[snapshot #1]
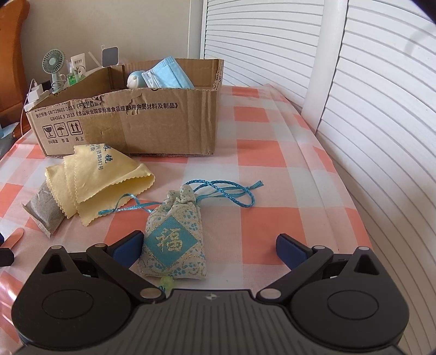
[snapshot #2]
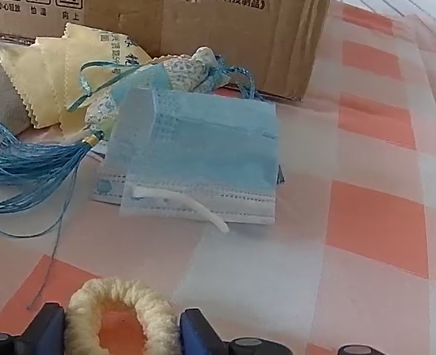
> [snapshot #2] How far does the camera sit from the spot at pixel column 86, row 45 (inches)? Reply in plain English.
About 11.2 inches.
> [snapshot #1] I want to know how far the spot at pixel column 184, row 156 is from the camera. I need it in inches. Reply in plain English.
Somewhere near 8.7 inches.
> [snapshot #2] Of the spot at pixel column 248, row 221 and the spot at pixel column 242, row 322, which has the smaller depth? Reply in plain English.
Closer: the spot at pixel column 242, row 322
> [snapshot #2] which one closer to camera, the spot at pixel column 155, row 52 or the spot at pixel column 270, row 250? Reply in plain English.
That's the spot at pixel column 270, row 250.
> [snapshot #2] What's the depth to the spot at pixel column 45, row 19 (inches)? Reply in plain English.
The camera is 12.4 inches from the spot at pixel column 45, row 19.
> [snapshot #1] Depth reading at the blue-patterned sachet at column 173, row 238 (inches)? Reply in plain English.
About 5.2 inches from the camera.
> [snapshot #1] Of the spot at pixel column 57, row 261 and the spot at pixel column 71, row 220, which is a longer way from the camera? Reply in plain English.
The spot at pixel column 71, row 220 is further.
